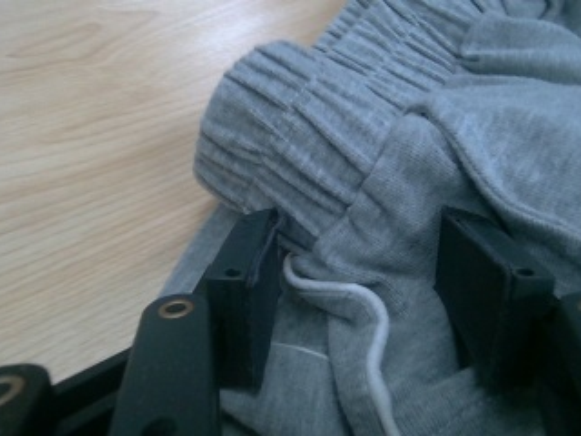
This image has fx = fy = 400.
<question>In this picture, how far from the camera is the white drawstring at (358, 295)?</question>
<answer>9.3cm</answer>
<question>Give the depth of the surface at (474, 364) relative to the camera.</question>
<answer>8.0cm</answer>
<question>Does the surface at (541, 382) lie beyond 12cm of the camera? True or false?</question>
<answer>false</answer>
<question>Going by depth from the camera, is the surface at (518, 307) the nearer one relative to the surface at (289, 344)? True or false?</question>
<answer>true</answer>
